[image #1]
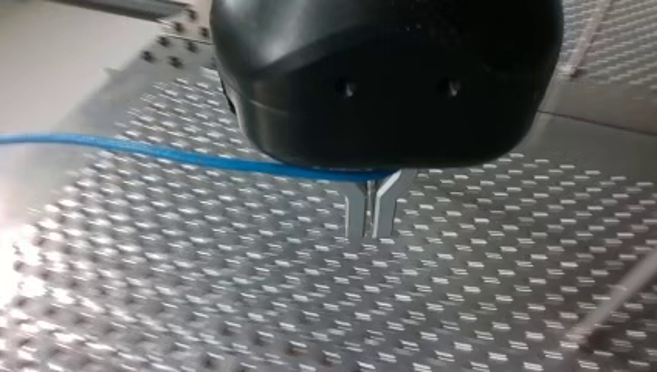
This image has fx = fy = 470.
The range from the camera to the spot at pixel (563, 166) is 381 mm.
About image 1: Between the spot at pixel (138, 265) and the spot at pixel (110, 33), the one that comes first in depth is the spot at pixel (138, 265).
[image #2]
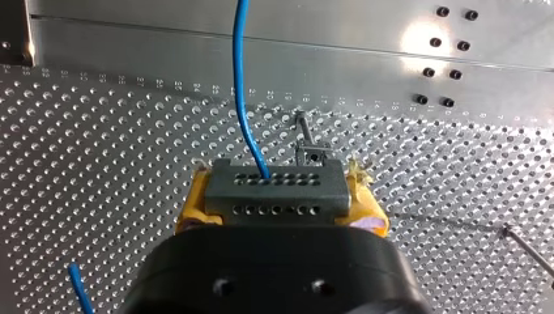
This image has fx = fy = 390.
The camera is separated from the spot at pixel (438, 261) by 537 mm.
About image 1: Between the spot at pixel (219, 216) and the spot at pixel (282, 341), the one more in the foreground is the spot at pixel (282, 341).
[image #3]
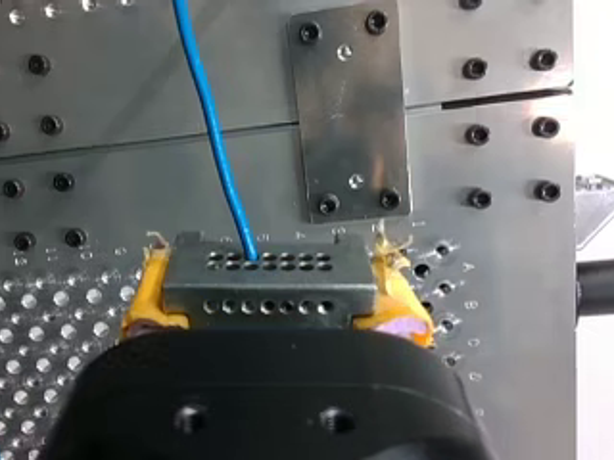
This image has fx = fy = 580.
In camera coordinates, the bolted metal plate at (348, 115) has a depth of 299 mm.
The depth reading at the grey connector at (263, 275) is 117 mm.
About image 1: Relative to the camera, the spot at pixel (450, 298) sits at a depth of 292 mm.
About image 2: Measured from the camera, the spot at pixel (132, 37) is 430 mm away.
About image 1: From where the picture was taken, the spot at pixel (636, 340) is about 277 mm away.
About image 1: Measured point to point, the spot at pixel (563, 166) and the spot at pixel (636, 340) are 151 mm apart.
